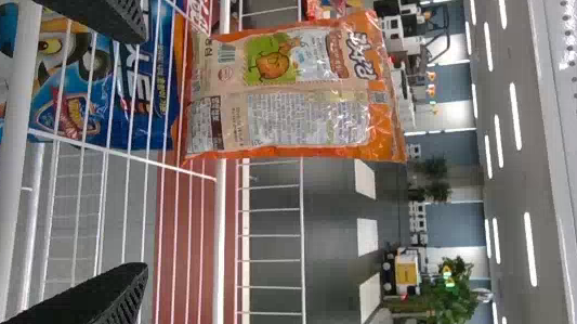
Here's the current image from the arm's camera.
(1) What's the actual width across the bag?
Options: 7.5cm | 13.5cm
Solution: 13.5cm
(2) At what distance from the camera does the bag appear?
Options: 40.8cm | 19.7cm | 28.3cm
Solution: 40.8cm
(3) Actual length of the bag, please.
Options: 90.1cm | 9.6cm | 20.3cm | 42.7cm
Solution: 20.3cm
